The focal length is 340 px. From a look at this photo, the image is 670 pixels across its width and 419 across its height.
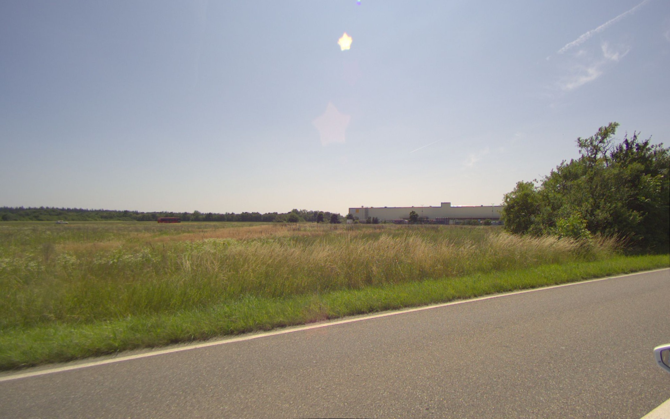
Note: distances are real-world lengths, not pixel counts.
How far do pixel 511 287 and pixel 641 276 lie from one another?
459 centimetres

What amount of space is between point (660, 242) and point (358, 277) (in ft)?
60.6

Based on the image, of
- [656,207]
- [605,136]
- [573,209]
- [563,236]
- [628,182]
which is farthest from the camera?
[605,136]

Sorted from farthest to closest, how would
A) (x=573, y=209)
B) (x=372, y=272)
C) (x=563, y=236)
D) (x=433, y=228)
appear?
(x=433, y=228), (x=573, y=209), (x=563, y=236), (x=372, y=272)

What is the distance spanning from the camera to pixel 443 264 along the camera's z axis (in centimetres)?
1001

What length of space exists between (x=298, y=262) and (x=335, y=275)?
45.6 inches

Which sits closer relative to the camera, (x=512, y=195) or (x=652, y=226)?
(x=652, y=226)

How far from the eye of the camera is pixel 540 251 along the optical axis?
12.8 m

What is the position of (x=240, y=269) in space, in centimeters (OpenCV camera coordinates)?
(-228, 131, 812)

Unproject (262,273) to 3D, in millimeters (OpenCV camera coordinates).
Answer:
(-1772, 1397, 8161)

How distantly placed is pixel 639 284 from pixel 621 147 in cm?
1621

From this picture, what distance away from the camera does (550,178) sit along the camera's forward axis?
22929 millimetres

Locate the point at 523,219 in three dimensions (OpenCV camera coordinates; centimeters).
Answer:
(1318, 53, 2440)

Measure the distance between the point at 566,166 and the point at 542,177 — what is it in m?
3.44

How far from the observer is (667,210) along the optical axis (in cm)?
1973

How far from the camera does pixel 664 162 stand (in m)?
18.2

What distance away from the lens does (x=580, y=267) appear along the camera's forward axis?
32.6 feet

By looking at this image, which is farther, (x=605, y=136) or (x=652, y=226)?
(x=605, y=136)

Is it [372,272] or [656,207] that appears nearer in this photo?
[372,272]

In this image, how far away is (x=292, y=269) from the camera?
779 centimetres

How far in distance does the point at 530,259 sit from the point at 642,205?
11.5 m

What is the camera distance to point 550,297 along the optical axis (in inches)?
268

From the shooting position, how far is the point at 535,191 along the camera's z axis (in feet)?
79.6
